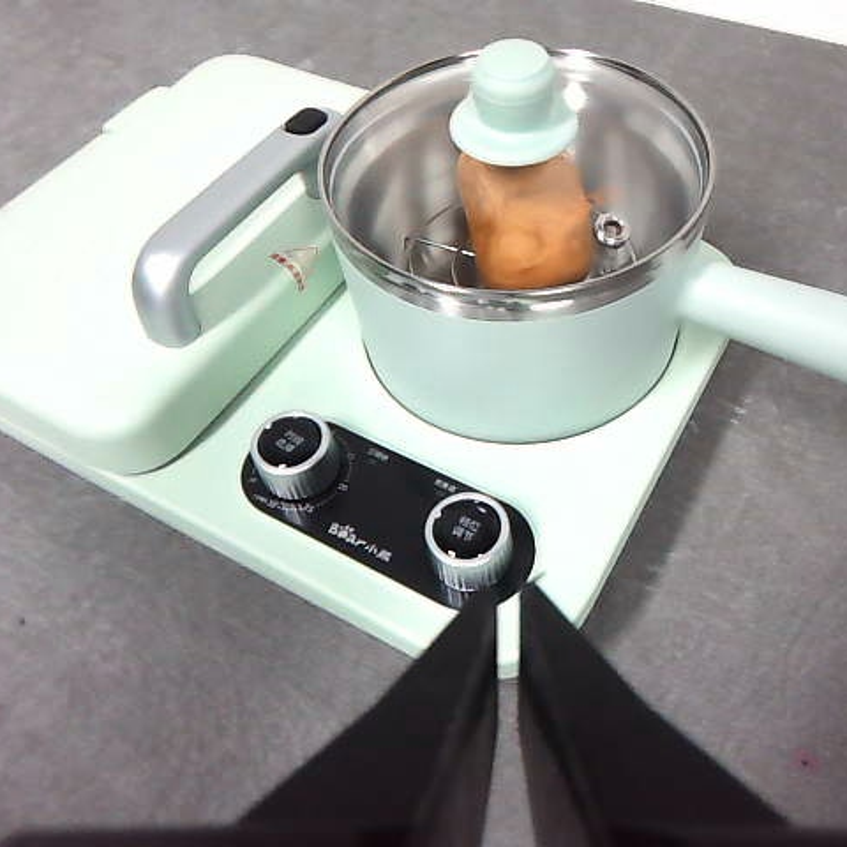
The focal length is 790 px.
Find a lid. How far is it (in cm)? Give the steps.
Location: (516, 119)
Edge pixels: (513, 39), (513, 164)
Size in the image = 164 − 39 = 125 px
Real size ≈ 4.5 cm
Distance from the camera = focal length × real size ÷ size in the image = 790 × 4.5 ÷ 125 = 28.4 cm
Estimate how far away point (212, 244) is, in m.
0.330
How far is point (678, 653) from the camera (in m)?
0.349
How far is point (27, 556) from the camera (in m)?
0.388
